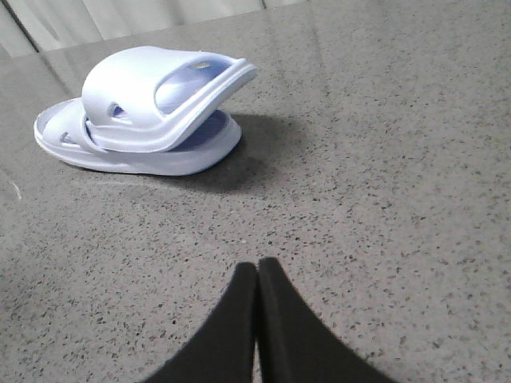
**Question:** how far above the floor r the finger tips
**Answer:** approx. 85 millimetres

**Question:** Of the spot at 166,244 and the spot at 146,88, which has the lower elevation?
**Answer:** the spot at 166,244

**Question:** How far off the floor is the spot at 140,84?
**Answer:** approx. 90 millimetres

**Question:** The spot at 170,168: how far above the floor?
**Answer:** approx. 16 millimetres

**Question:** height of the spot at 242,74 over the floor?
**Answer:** approx. 71 millimetres

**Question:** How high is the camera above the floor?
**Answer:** approx. 180 millimetres

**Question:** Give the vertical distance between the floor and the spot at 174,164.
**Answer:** approx. 20 millimetres

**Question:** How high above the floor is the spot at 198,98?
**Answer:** approx. 76 millimetres

